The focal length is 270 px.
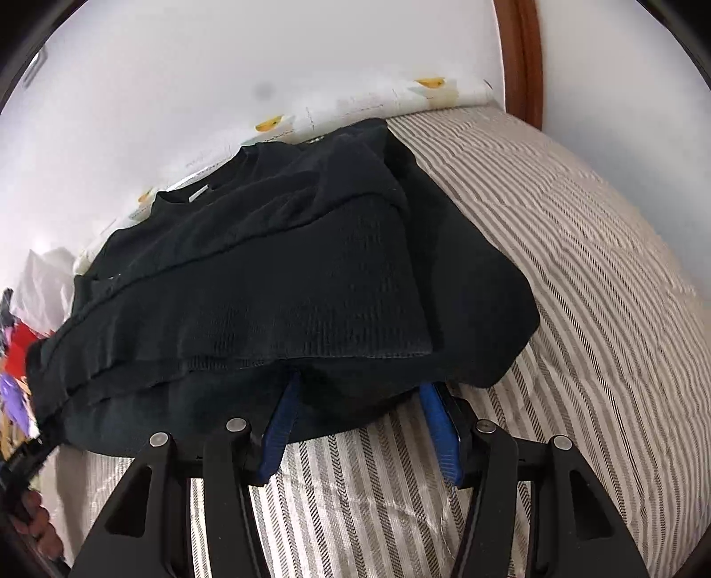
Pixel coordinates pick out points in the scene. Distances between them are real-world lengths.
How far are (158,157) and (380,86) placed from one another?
357 mm

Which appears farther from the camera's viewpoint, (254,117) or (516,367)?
(254,117)

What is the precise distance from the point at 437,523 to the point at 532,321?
0.105m

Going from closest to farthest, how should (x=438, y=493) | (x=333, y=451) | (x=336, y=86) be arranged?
1. (x=438, y=493)
2. (x=333, y=451)
3. (x=336, y=86)

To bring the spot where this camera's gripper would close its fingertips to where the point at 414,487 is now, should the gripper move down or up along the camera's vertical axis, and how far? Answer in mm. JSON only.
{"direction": "down", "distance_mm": 54}

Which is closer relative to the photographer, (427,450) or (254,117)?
(427,450)

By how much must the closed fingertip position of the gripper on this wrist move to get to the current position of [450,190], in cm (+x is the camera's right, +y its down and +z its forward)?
(7.7, -13.6, 9.0)

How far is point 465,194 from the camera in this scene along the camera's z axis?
21.2 centimetres

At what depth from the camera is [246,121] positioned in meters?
0.310

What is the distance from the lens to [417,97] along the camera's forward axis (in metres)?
0.318

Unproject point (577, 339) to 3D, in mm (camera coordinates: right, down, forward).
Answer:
(131, 22, 129)

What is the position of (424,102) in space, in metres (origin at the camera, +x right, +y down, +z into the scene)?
(0.091, -0.295, 0.320)

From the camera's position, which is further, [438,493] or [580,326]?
[580,326]

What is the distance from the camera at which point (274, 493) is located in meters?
0.119

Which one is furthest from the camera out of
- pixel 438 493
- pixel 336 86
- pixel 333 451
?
pixel 336 86

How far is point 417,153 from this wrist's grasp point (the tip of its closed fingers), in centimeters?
24.9

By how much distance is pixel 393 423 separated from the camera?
0.429 ft

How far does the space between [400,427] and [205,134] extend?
0.436m

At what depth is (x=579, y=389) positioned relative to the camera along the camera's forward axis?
0.115 meters

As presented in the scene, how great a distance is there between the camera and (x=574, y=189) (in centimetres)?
19.4

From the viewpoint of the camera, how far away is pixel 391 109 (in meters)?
0.326

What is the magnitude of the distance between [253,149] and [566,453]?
0.393m

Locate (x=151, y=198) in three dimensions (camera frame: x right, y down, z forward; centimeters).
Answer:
(-33.3, -16.5, 31.8)

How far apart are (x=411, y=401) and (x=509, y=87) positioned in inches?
20.83

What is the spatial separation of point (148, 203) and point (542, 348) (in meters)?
0.511

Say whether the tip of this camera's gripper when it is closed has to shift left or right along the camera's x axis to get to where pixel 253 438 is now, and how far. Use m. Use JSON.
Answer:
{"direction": "left", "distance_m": 0.032}

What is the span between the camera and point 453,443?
0.069 metres
